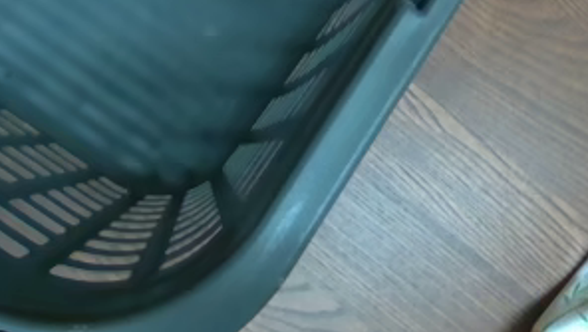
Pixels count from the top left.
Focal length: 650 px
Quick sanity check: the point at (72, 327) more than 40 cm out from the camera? No.
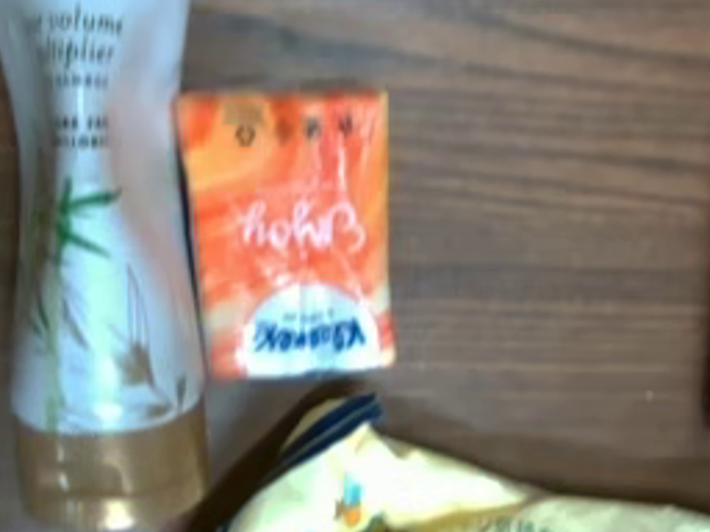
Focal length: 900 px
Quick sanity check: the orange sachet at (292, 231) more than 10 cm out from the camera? Yes.
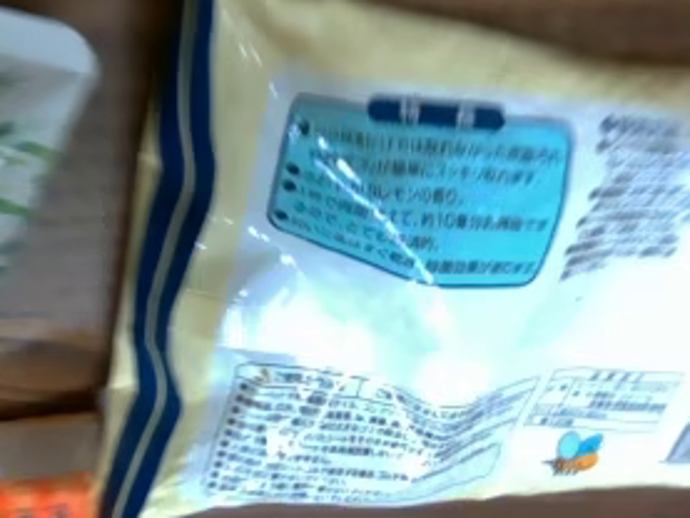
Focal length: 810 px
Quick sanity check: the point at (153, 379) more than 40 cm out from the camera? No.
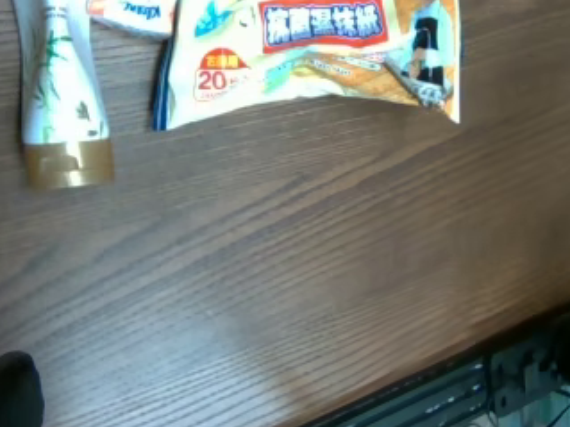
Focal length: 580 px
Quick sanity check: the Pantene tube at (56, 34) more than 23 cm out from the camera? Yes.
